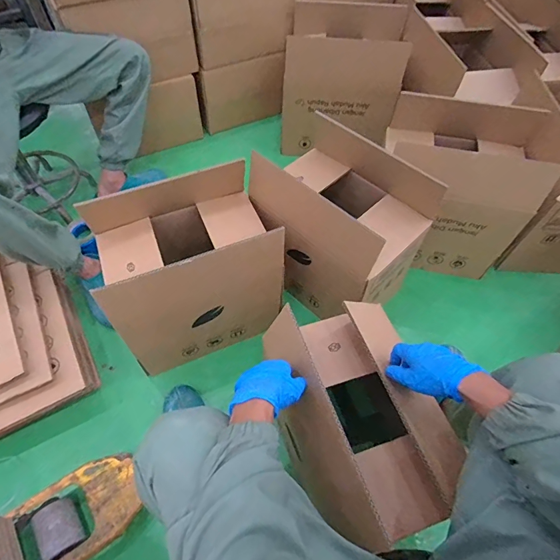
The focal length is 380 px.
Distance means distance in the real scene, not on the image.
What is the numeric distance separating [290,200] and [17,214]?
1.869 feet

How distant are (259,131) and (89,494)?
127.0cm

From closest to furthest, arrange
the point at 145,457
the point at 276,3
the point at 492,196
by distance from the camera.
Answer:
the point at 145,457
the point at 492,196
the point at 276,3

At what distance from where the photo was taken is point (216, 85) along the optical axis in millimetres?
1336

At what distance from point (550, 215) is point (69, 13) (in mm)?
1438

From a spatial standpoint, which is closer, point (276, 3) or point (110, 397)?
point (110, 397)

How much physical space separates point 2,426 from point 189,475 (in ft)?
2.126

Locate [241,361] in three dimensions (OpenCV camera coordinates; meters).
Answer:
(-0.100, 0.211, 0.997)

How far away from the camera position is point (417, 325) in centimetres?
112.4

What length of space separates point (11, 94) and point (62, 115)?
63.4 centimetres

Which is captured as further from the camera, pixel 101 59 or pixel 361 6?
pixel 361 6

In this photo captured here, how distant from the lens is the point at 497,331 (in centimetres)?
111.4

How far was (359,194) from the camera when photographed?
1011 millimetres

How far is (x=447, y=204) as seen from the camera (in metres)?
0.968

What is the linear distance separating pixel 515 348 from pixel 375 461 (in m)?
0.685

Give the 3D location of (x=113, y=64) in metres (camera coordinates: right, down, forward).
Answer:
(-0.457, -0.590, 1.030)

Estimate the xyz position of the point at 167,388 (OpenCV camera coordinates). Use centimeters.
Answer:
(-28.7, 27.5, 97.6)

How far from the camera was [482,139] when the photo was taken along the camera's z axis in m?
1.073

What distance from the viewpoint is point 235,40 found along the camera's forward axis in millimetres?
1238

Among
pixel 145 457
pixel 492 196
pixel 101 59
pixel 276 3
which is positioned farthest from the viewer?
pixel 276 3

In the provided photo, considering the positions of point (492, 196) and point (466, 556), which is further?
point (492, 196)

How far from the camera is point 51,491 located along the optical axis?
30.24 inches

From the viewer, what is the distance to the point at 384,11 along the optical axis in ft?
4.114
